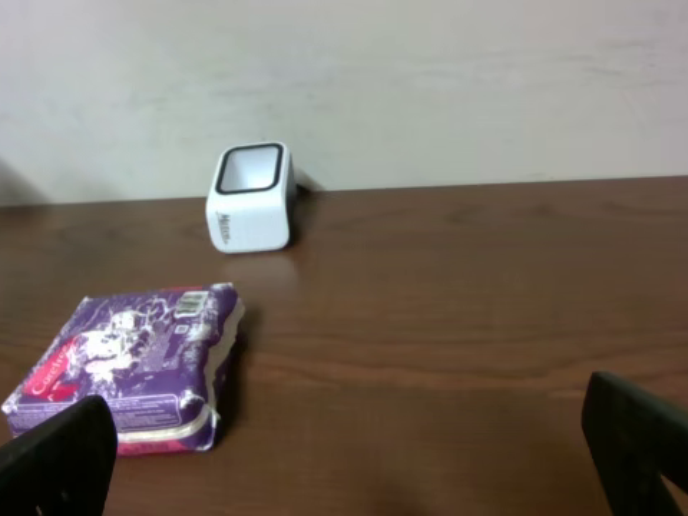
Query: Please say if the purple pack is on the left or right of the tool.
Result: Left
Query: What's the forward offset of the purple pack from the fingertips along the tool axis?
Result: About 6.9 inches
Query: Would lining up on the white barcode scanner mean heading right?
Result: No
